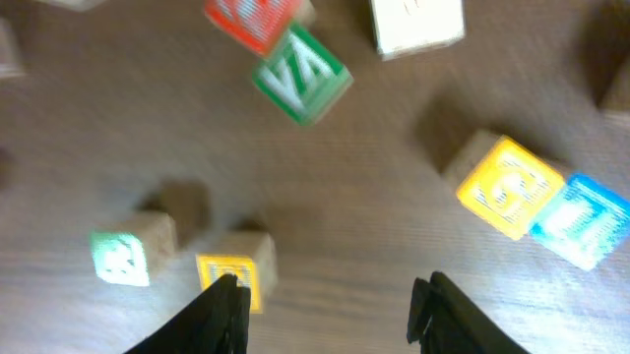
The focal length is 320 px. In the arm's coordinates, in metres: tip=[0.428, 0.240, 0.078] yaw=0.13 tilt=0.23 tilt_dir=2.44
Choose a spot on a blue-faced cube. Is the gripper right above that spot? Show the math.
Blue-faced cube: pixel (581, 226)
Going straight down, the gripper lands at: (337, 201)
Offset right in the image ≈ 0.101 m
Offset up in the image ≈ 0.006 m, after correcting for the viewing angle (in raw pixels, the point is below the landing spot)
Image right, in the arm's axes = (cos(yaw), sin(yaw)) = (cos(0.13), sin(0.13)) = (0.992, 0.130)
Image up, in the arm's axes = (-sin(yaw), cos(yaw)) = (-0.130, 0.992)
Move = offset right × image right + offset up × image up = 0.101 × (0.992, 0.130) + 0.006 × (-0.130, 0.992) = (0.099, 0.019) m
New position = tip + move = (0.428, 0.240) + (0.099, 0.019) = (0.527, 0.259) m
Length of the move = √(0.099² + 0.019²) = 0.101 m
Lined up (within 0.02 m)? 0.101 ≥ 0.02, so no
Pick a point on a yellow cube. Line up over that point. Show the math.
Yellow cube: pixel (513, 183)
Going straight down, the gripper lands at: (337, 201)
Offset right in the image ≈ 0.074 m
Offset up in the image ≈ 0.023 m
Image right, in the arm's axes = (cos(yaw), sin(yaw)) = (cos(0.13), sin(0.13)) = (0.992, 0.130)
Image up, in the arm's axes = (-sin(yaw), cos(yaw)) = (-0.130, 0.992)
Move = offset right × image right + offset up × image up = 0.074 × (0.992, 0.130) + 0.023 × (-0.130, 0.992) = (0.070, 0.032) m
New position = tip + move = (0.428, 0.240) + (0.070, 0.032) = (0.498, 0.272) m
Length of the move = √(0.070² + 0.032²) = 0.077 m
Already lined up (within 0.02 m)? 0.077 ≥ 0.02, so no
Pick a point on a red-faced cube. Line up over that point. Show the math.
Red-faced cube: pixel (254, 20)
Going straight down, the gripper lands at: (337, 201)
Offset right in the image ≈ -0.033 m
Offset up in the image ≈ 0.086 m
Image right, in the arm's axes = (cos(yaw), sin(yaw)) = (cos(0.13), sin(0.13)) = (0.992, 0.130)
Image up, in the arm's axes = (-sin(yaw), cos(yaw)) = (-0.130, 0.992)
Move = offset right × image right + offset up × image up = -0.033 × (0.992, 0.130) + 0.086 × (-0.130, 0.992) = (-0.044, 0.081) m
New position = tip + move = (0.428, 0.240) + (-0.044, 0.081) = (0.384, 0.321) m
Length of the move = √((-0.044)² + 0.081²) = 0.092 m
Already lined up (within 0.02 m)? 0.092 ≥ 0.02, so no
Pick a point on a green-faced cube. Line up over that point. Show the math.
Green-faced cube: pixel (302, 78)
Going straight down, the gripper lands at: (337, 201)
Offset right in the image ≈ -0.013 m
Offset up in the image ≈ 0.063 m
Image right, in the arm's axes = (cos(yaw), sin(yaw)) = (cos(0.13), sin(0.13)) = (0.992, 0.130)
Image up, in the arm's axes = (-sin(yaw), cos(yaw)) = (-0.130, 0.992)
Move = offset right × image right + offset up × image up = -0.013 × (0.992, 0.130) + 0.063 × (-0.130, 0.992) = (-0.021, 0.061) m
New position = tip + move = (0.428, 0.240) + (-0.021, 0.061) = (0.407, 0.301) m
Length of the move = √((-0.021)² + 0.061²) = 0.065 m
Already lined up (within 0.02 m)? 0.065 ≥ 0.02, so no
